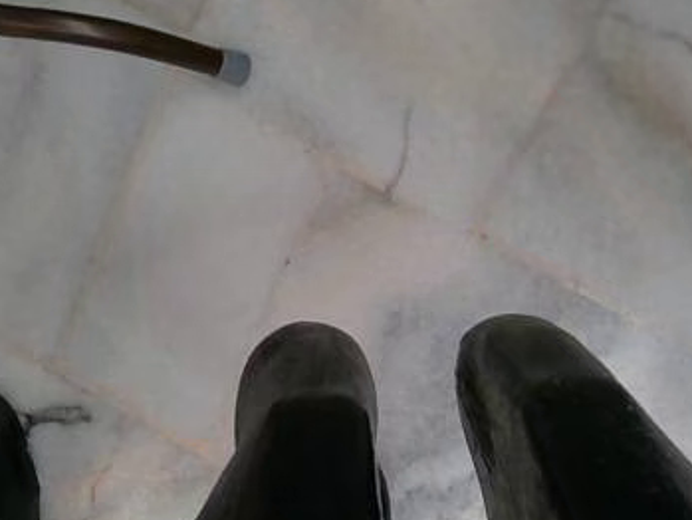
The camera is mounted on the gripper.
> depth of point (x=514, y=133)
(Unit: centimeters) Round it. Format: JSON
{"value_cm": 65}
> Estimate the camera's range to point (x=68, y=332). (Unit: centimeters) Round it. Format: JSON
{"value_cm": 64}
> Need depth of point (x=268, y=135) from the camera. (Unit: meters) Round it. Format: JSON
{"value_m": 0.65}
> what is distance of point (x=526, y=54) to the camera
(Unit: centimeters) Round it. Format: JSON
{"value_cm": 66}
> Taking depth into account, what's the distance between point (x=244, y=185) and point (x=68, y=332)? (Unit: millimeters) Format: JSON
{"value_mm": 186}
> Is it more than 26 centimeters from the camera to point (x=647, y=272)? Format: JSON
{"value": true}
